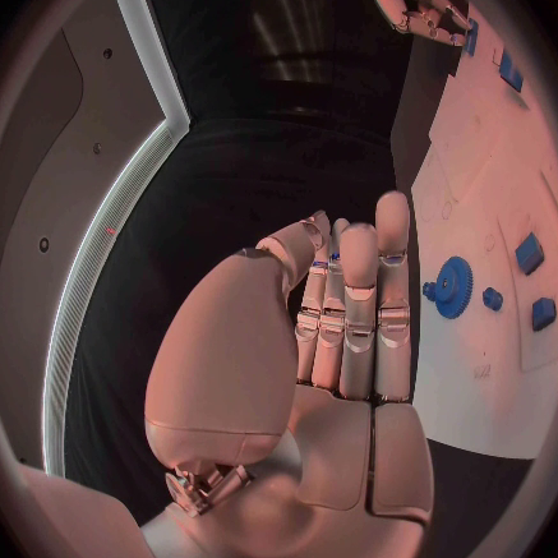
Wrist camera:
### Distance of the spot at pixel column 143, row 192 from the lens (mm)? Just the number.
964

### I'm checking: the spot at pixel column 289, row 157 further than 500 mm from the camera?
yes

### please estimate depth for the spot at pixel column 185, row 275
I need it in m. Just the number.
0.723

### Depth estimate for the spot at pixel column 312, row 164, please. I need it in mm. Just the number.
888

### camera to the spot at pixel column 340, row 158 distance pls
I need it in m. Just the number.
0.895

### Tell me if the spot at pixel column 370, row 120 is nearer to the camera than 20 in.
no

